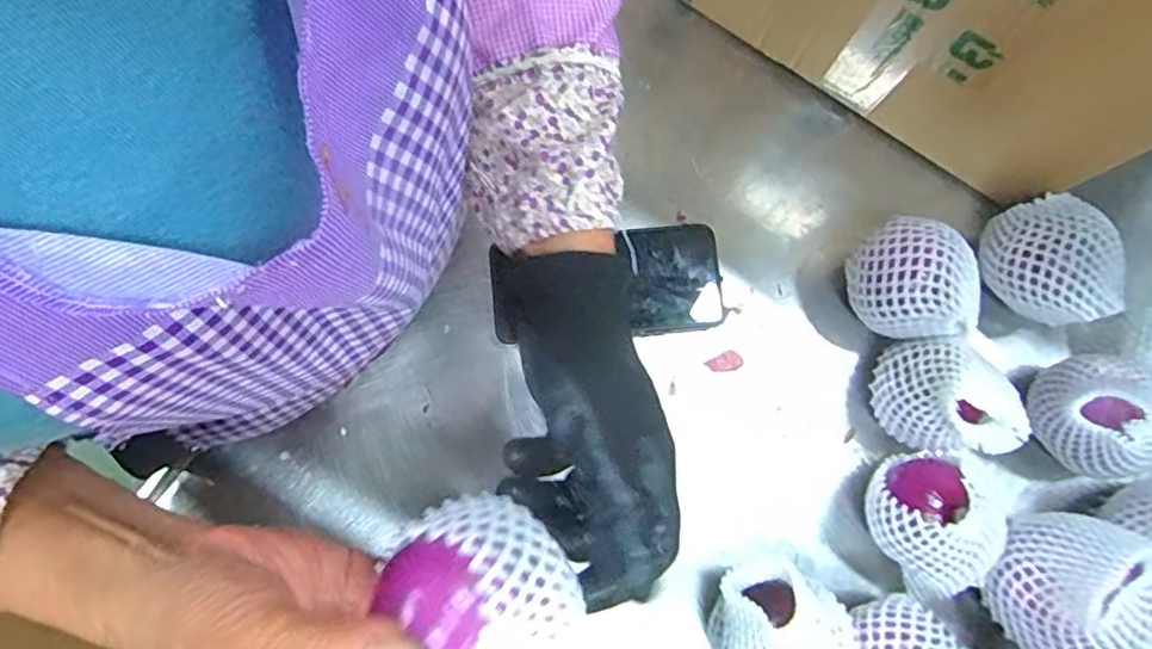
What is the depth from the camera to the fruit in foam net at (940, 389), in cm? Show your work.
Opposite edges: (869, 395), (1021, 396)
Physical span across the line of sight ≈ 10.4 cm
Span in pixels = √((1021 - 869)² + (396 - 395)²) = 152 px
Focal length ≈ 670 px
Distance from the camera = focal length · physical span / span in pixels = 670 · 10.4 / 152 = 45.8 cm
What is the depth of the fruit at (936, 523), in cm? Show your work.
Opposite edges: (944, 451), (945, 596)
Physical span across the line of sight ≈ 9.5 cm
Span in pixels = √((945 - 944)² + (596 - 451)²) = 145 px
Distance from the camera = focal length · physical span / span in pixels = 670 · 9.5 / 145 = 43.9 cm
